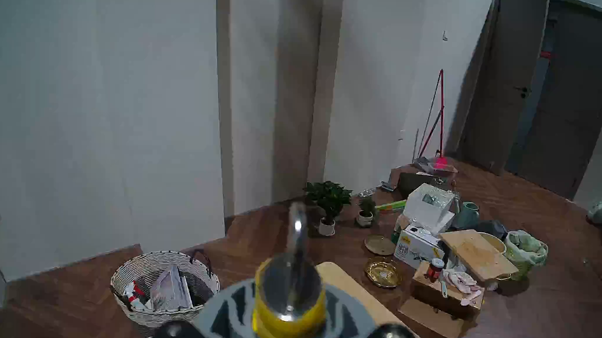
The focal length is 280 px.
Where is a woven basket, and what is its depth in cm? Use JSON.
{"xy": [146, 267], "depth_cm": 114.5}
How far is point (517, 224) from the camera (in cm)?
213.3
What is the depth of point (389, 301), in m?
1.397
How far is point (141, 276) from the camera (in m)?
1.140
